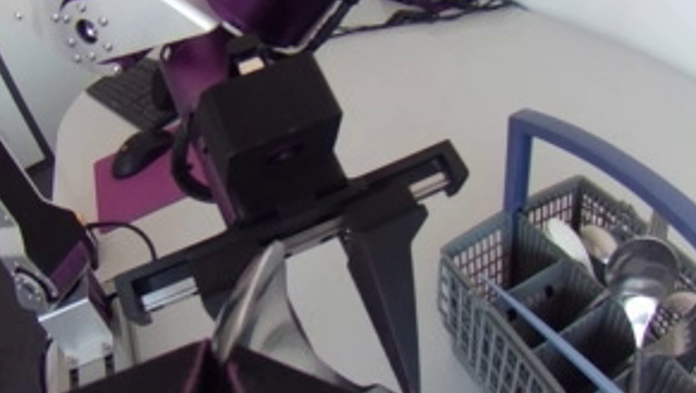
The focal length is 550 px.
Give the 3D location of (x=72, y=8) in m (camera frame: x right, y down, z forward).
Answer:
(-0.143, -0.104, 0.253)

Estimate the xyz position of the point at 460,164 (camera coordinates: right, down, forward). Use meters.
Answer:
(0.051, -0.014, 0.243)

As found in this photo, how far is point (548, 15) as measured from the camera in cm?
101.1

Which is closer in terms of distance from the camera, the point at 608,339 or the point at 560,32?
the point at 608,339

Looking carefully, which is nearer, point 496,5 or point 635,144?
point 635,144

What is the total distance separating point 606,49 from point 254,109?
34.29 inches

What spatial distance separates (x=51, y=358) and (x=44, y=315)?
0.082m

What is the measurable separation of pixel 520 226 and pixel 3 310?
2.008 m

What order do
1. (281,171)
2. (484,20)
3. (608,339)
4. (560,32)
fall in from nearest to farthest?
1. (281,171)
2. (608,339)
3. (560,32)
4. (484,20)

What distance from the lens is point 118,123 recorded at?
3.421 ft

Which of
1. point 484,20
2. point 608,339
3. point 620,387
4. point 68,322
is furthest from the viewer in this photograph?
point 484,20

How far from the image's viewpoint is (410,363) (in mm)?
214

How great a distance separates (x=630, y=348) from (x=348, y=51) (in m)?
0.854

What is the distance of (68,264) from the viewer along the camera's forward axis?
0.447 meters

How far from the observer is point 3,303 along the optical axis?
5.879ft

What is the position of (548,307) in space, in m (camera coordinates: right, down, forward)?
(0.153, 0.080, 0.382)

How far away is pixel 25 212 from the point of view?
0.412 metres

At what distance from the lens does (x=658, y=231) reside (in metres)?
0.297

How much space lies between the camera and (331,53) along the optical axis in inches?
42.12

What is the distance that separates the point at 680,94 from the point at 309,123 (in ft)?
2.479

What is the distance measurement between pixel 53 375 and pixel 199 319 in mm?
167

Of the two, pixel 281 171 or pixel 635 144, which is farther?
pixel 635 144

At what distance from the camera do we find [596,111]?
0.716 m
